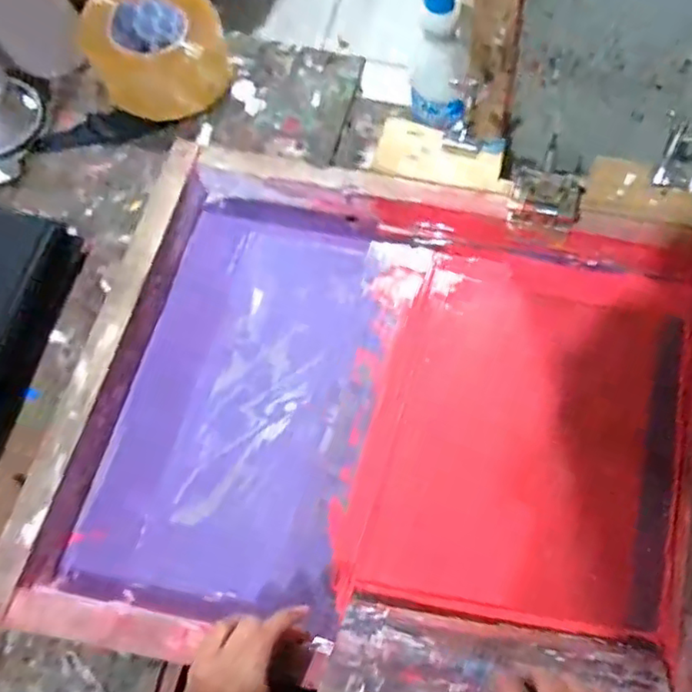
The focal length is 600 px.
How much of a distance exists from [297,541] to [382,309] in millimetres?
225

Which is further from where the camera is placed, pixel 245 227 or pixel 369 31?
pixel 369 31

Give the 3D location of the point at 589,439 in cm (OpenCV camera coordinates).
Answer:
(22.1, 8.5, 50.0)

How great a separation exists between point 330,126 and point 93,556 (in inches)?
18.67

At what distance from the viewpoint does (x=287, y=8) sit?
160.8 cm

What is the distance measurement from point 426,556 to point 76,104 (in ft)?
1.901

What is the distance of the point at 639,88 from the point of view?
63.4cm

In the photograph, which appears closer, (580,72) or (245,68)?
(580,72)

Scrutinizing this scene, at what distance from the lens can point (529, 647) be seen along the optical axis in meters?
0.390

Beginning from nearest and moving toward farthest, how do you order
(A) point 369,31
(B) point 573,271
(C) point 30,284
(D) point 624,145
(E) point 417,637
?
(E) point 417,637
(B) point 573,271
(C) point 30,284
(D) point 624,145
(A) point 369,31

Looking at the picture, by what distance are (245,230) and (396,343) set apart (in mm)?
190

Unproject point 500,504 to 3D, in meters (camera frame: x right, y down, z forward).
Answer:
(0.138, 0.142, 0.497)

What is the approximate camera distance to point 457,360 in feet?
1.776

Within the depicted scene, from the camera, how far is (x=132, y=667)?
47.8 cm

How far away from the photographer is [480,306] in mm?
555

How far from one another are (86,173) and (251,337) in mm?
257

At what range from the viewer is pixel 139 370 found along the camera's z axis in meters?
0.584

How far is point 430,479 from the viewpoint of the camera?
508 millimetres

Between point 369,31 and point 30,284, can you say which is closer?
point 30,284

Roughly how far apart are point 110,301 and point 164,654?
29.7 cm

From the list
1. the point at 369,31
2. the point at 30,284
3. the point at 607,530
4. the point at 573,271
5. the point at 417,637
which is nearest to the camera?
the point at 417,637

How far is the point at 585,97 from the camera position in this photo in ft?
2.173

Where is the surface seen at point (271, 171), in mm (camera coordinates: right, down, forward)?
(-58, -151, 603)
